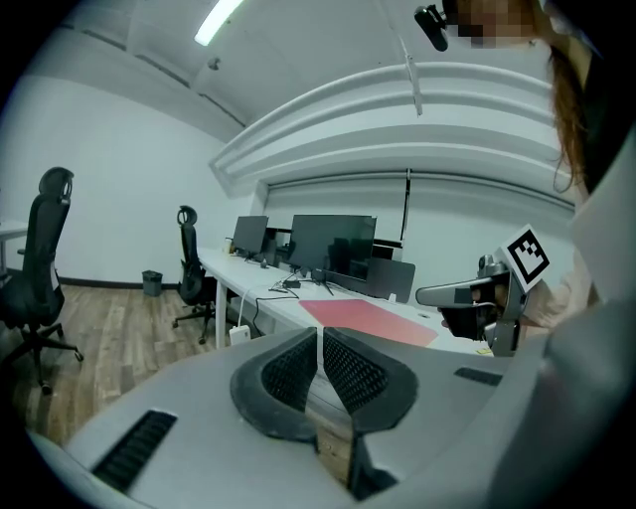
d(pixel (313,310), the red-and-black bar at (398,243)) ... Not in view
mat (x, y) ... (368,321)
